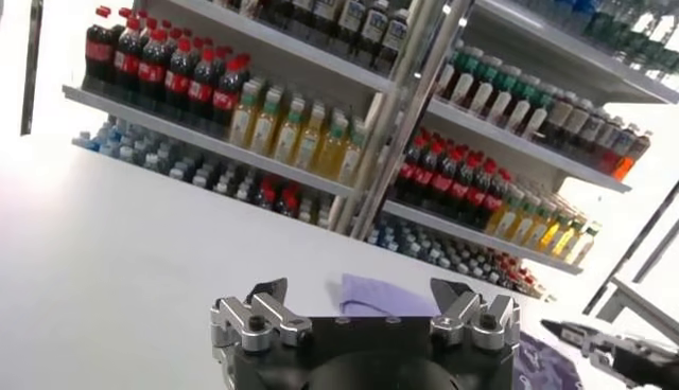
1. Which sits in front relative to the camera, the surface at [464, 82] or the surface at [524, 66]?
surface at [464, 82]
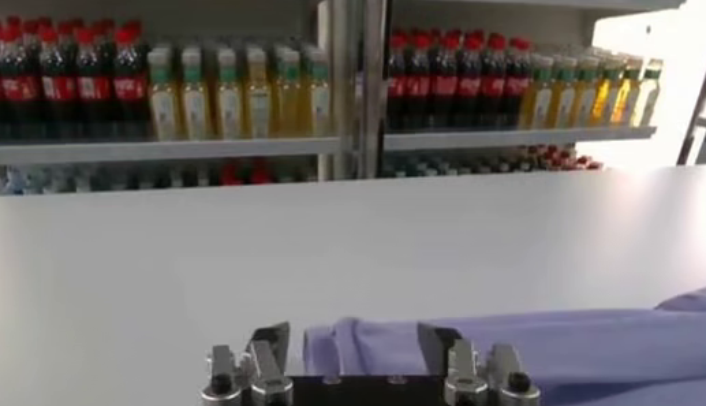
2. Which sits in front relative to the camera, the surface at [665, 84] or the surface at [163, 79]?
surface at [163, 79]
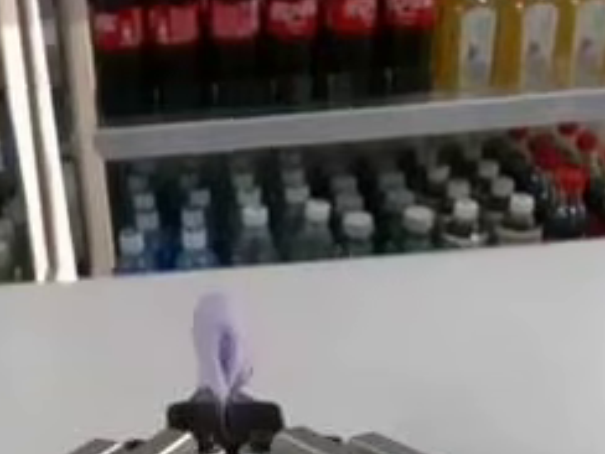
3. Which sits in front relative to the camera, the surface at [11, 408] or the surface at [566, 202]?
surface at [11, 408]
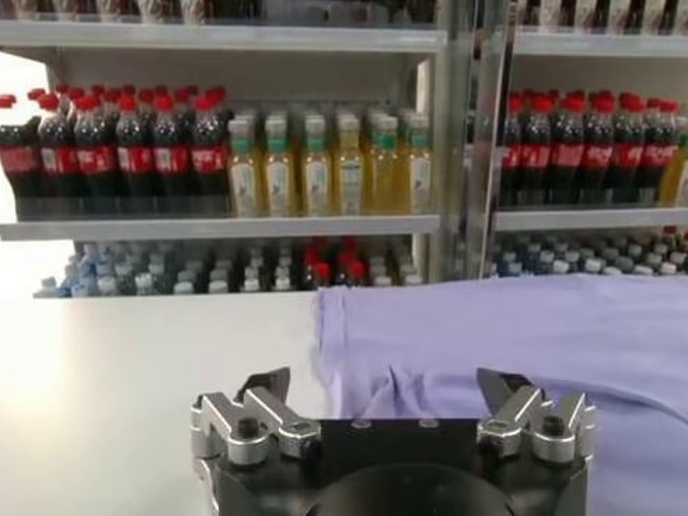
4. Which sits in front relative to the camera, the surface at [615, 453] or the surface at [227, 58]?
surface at [615, 453]
